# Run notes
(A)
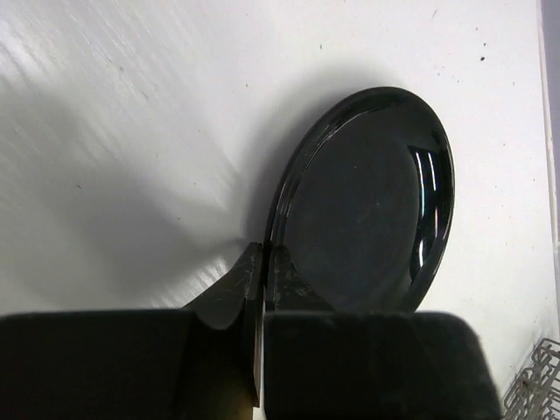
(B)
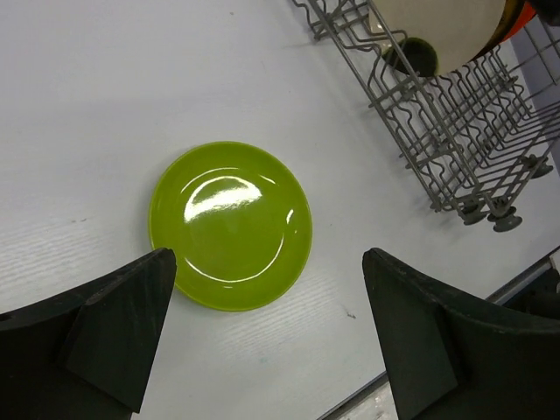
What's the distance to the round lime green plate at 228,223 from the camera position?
30.7 centimetres
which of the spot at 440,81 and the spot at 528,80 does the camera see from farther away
the spot at 528,80
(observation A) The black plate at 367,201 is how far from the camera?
18.1 centimetres
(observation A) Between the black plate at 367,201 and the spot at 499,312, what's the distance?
27.6 centimetres
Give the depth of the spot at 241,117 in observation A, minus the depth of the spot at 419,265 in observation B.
-27.5 centimetres
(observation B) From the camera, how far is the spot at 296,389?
31.7 centimetres
